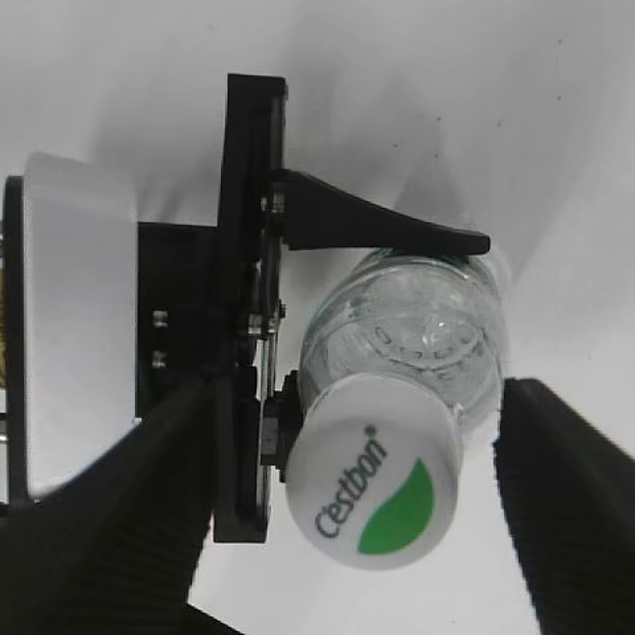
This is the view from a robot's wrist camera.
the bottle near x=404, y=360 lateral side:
Right
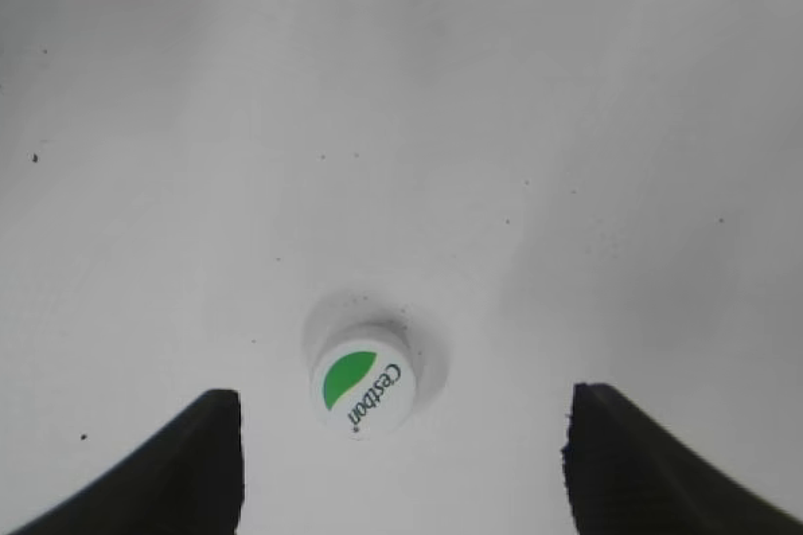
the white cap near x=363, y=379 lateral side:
Left
